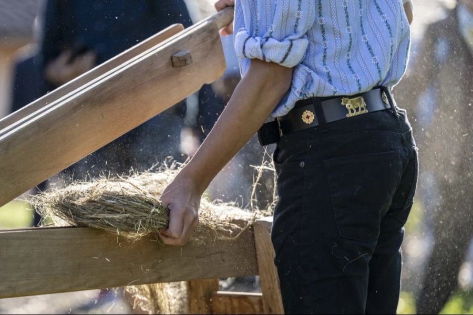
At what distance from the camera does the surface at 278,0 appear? It's about 172.4 centimetres away.
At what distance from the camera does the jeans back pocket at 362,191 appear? It's about 172.9 centimetres away.
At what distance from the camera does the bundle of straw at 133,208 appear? It's about 177.0 centimetres away.
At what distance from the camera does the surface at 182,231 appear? It's about 177.9 centimetres away.
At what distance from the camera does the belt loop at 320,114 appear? It's about 174.6 centimetres away.
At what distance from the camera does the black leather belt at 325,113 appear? It's about 175.3 centimetres away.
